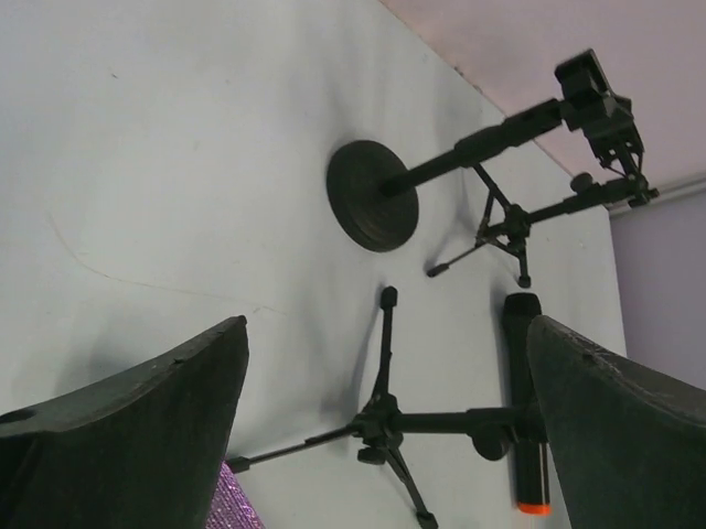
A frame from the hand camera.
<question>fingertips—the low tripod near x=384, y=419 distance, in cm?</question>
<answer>about 22.1 centimeters</answer>
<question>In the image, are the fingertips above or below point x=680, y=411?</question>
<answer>above</answer>
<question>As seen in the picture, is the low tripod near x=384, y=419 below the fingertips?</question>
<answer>yes</answer>
